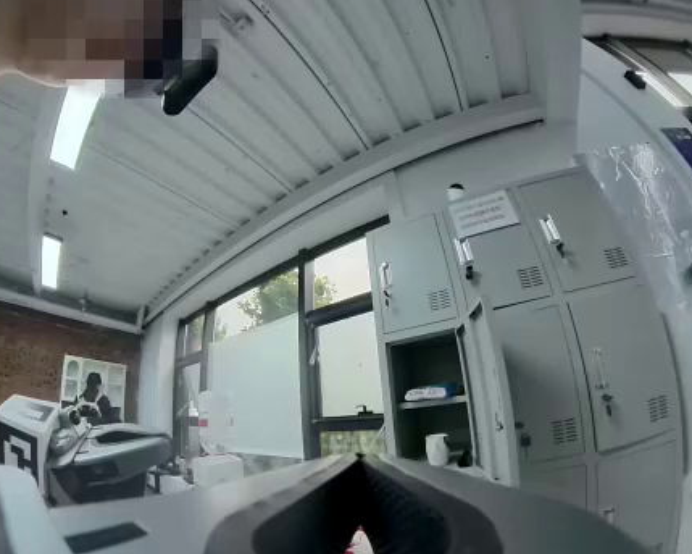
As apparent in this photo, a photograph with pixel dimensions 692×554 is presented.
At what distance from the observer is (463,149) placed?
1539 millimetres

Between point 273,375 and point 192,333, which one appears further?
point 192,333

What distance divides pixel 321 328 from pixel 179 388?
2.600m

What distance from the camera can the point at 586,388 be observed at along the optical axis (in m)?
0.427

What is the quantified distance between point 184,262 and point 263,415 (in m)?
2.044

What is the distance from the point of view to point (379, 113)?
1.592 metres

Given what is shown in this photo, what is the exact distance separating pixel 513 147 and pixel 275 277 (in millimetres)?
2296

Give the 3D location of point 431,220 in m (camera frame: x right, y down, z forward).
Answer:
(0.312, -0.217, 0.881)

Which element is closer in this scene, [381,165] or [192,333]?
[381,165]

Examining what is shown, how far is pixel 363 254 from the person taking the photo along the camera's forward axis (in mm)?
1987

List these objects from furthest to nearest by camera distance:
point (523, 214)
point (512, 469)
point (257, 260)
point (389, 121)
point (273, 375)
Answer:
point (257, 260)
point (273, 375)
point (389, 121)
point (523, 214)
point (512, 469)

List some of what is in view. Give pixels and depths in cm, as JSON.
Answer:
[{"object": "cup", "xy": [436, 448], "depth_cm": 58.2}]

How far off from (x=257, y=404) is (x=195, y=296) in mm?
1701

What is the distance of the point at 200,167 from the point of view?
1.758 m

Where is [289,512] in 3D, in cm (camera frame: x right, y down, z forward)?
(-1.9, 6.8, 5.1)

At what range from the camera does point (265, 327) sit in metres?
2.296

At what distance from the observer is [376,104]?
152.8 centimetres

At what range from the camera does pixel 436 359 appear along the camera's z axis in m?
1.025
